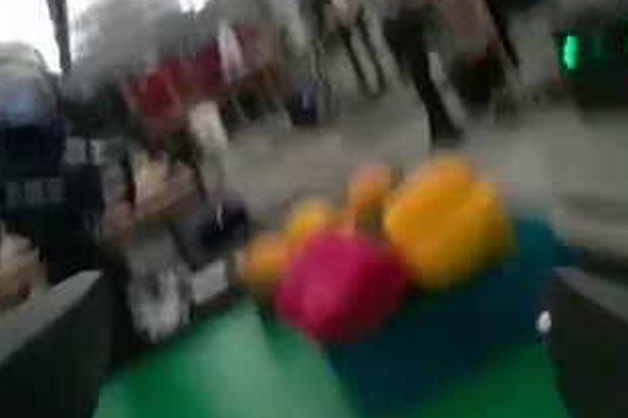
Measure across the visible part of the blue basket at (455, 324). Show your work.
Physical size ≈ 18.1 cm
Opposite edges: (352, 397), (566, 253)
Size in the image = √((566 - 352)² + (397 - 253)²) = 258 px
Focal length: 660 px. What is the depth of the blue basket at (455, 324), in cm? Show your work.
Distance = focal length × physical size / size in the image = 660 × 18.1 / 258 = 46.3 cm
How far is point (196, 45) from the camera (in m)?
4.488
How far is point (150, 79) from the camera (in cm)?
451.2
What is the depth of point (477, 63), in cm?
392.5
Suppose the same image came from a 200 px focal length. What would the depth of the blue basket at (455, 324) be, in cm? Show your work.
Distance = focal length × physical size / size in the image = 200 × 18.1 / 258 = 14.0 cm
